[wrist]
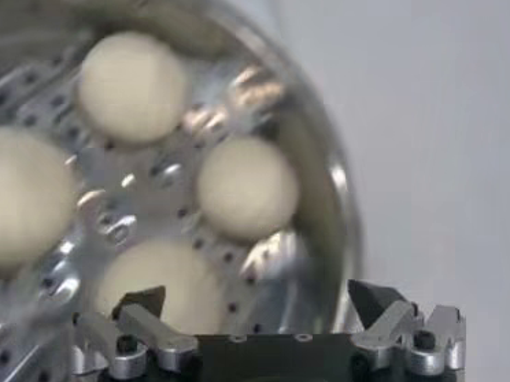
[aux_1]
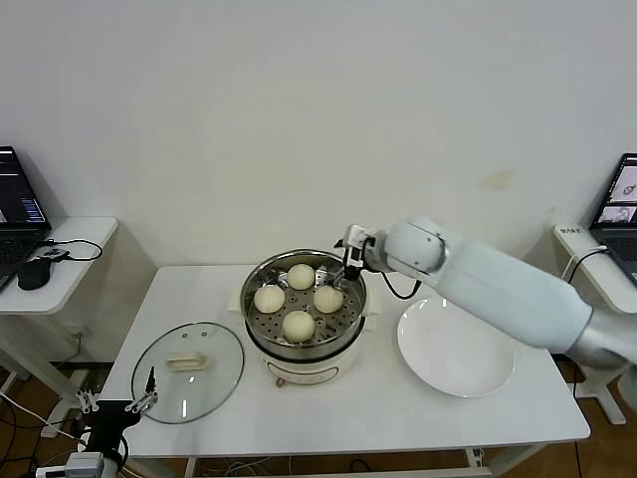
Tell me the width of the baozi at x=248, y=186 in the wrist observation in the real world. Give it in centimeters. That'd be about 6.6 cm.
